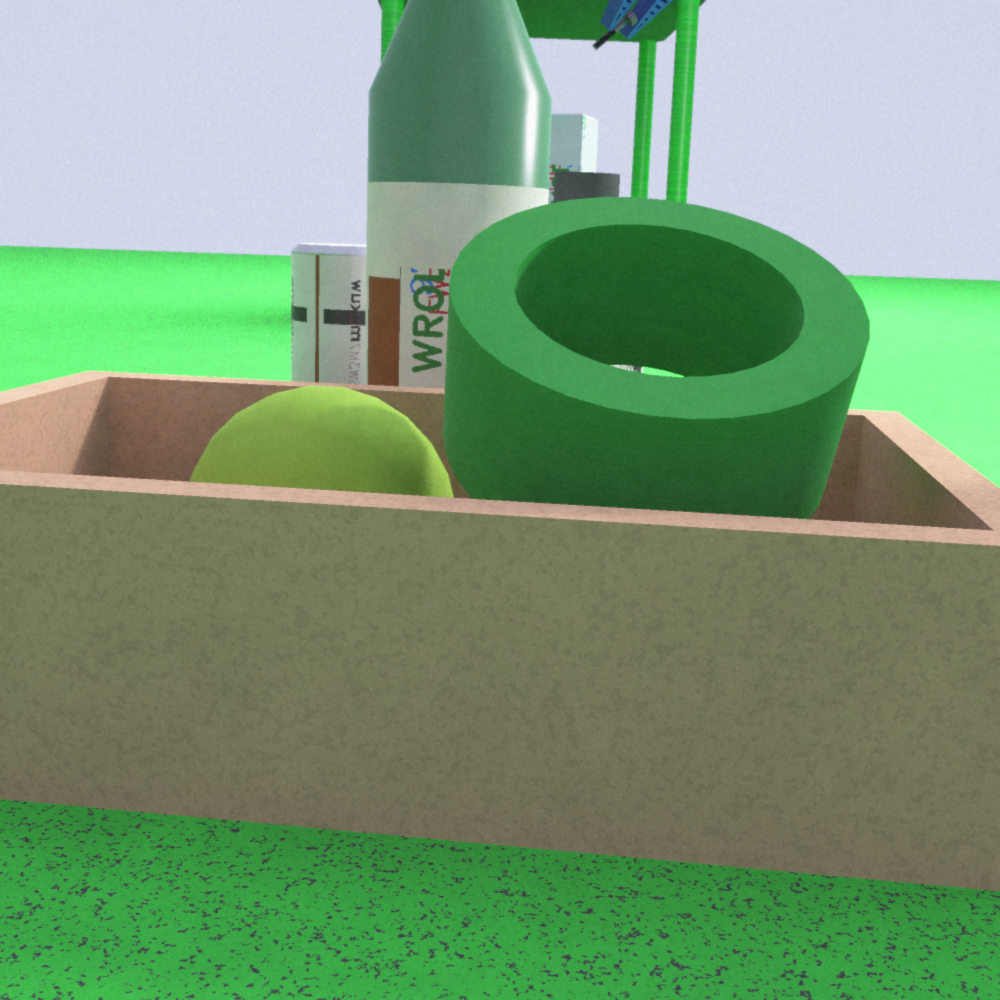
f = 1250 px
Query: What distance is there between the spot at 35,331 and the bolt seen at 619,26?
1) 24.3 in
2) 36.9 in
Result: 2) 36.9 in
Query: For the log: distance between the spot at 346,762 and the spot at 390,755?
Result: 0.4 in.
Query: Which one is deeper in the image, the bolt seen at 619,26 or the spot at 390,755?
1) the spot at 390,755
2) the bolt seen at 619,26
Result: 2) the bolt seen at 619,26
